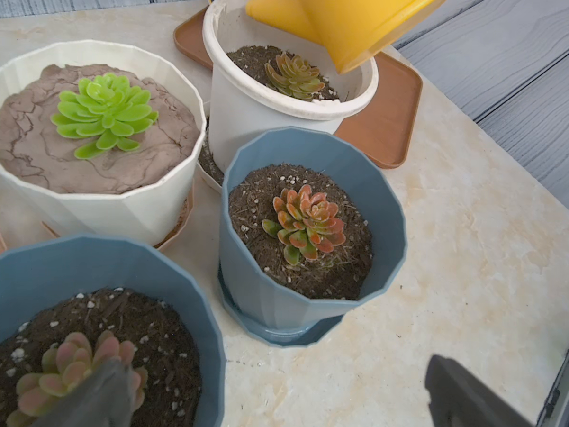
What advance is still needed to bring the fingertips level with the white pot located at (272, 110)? I'd say 7.5 in.
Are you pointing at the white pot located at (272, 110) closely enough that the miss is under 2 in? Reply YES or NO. YES
